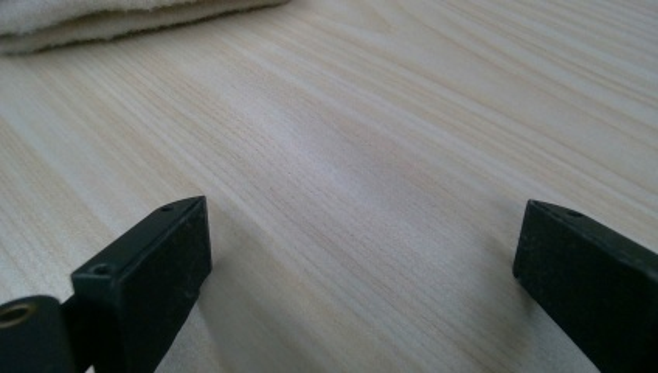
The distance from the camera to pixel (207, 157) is 12 cm.
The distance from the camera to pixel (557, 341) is 9 cm.
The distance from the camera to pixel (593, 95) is 13 cm.
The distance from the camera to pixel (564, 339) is 9 cm.
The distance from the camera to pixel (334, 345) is 9 cm.
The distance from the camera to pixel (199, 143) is 12 cm.
